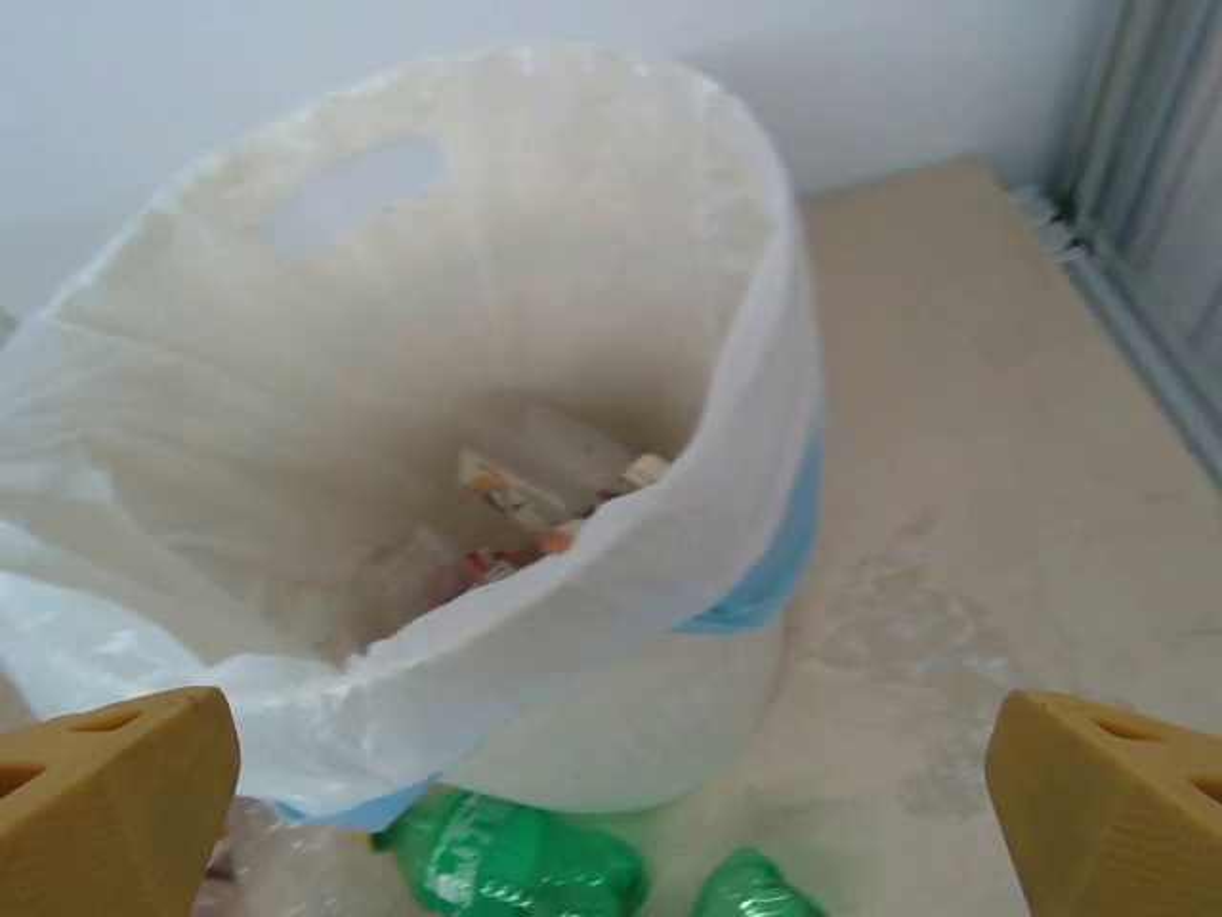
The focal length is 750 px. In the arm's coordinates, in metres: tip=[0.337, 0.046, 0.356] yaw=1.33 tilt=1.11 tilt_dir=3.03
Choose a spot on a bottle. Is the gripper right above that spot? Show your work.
Bottle: pixel (478, 854)
Where the gripper would land: below the picture
Offset right in the picture ~ -0.140 m
Offset up in the picture ~ 0.025 m
Picture right, in the arm's axes = (cos(yaw), sin(yaw)) = (cos(1.33), sin(1.33)) = (0.238, 0.971)
Picture up, in the arm's axes = (-sin(yaw), cos(yaw)) = (-0.971, 0.238)
Move = offset right * picture right + offset up * picture up = -0.140 * (0.238, 0.971) + 0.025 * (-0.971, 0.238) = (-0.058, -0.130) m
New position = tip + move = (0.337, 0.046) + (-0.058, -0.130) = (0.279, -0.084) m
Distance to move = sqrt((-0.058)**2 + (-0.130)**2) = 0.142 m
Lined up (within 0.02 m)? 0.142 >= 0.02, so no
